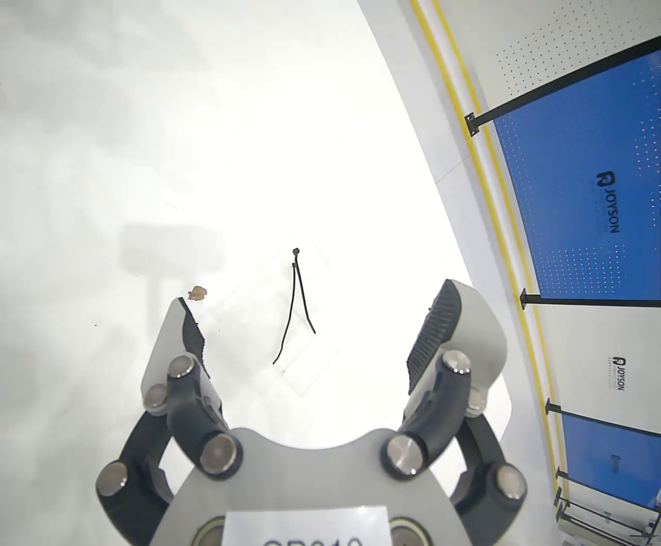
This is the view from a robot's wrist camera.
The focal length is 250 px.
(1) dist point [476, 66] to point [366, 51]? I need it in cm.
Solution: 179.0
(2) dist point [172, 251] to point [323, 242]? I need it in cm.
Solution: 13.7
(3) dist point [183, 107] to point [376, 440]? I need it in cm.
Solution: 25.4
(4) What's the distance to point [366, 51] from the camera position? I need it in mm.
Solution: 315
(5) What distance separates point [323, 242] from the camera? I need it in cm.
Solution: 26.4
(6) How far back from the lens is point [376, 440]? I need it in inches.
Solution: 2.4
